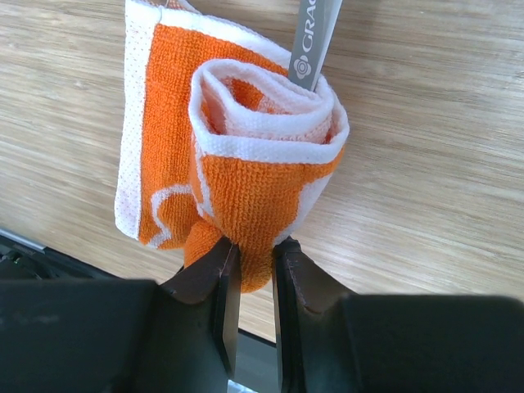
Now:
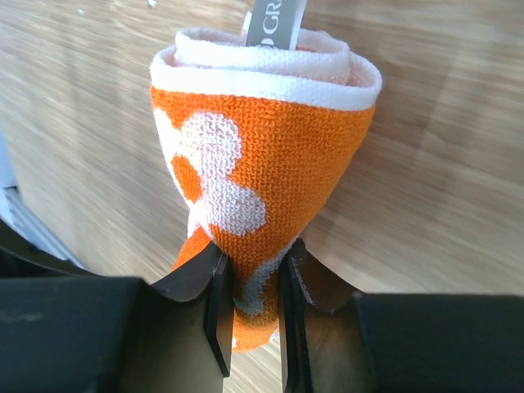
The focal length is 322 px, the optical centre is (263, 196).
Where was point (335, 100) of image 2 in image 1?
moved
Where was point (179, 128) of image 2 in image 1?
moved
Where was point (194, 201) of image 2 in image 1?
moved
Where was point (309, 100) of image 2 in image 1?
moved
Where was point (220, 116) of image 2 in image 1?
moved
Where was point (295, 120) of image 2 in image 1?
moved
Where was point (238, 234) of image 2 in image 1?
moved
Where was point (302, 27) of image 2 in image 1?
out of view
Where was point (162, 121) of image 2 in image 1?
moved
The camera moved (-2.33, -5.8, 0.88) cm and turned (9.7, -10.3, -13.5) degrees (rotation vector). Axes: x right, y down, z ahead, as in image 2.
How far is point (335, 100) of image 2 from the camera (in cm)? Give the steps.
Same point in image 1: it moved, so can't triangulate
Depth by eye: about 7.9 cm
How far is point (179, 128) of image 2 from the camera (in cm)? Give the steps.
Same point in image 1: it moved, so can't triangulate
Depth by eye: about 8.7 cm
